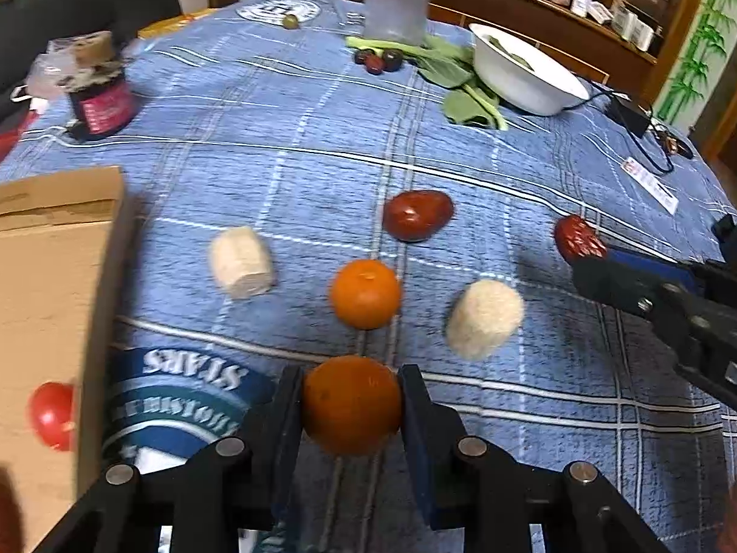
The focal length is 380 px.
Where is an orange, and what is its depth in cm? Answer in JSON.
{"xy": [353, 397], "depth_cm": 10.0}
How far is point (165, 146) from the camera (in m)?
0.247
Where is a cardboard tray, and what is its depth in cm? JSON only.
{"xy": [49, 252], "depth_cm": 17.7}
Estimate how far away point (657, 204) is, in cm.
29.9
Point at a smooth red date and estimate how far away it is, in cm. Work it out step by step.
Position in the image: (414, 216)
Opposite edges: (418, 190), (418, 241)
Span in pixels = 241 − 190 = 51 px
Physical span ≈ 2.9 cm
Distance from the camera = focal length × physical span / span in pixels = 380 × 2.9 / 51 = 21.6 cm
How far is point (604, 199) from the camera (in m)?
0.280
